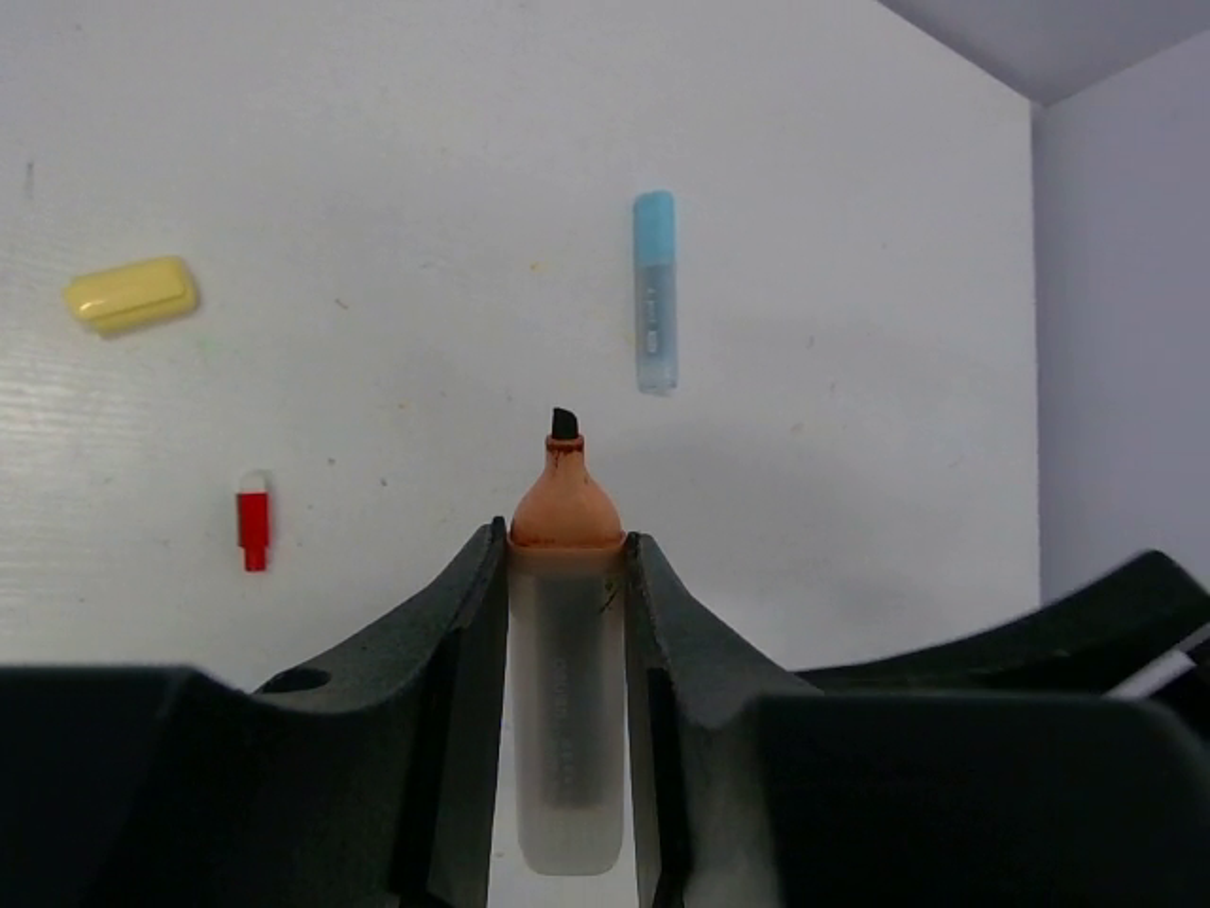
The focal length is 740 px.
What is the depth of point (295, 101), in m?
0.348
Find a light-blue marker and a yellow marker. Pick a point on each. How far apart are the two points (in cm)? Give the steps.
Light-blue marker: pixel (653, 207), depth: about 43.4 cm
Yellow marker: pixel (116, 301), depth: about 29.1 cm
Difference across the image: about 23.9 cm
Depth difference = 43.4 - 29.1 = 14.3 cm
Distance = sqrt(difference across the image^2 + depth difference^2) = sqrt(23.9^2 + 14.3^2) = 27.9 cm
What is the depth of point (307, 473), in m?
0.340
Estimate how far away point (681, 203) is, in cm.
46.5
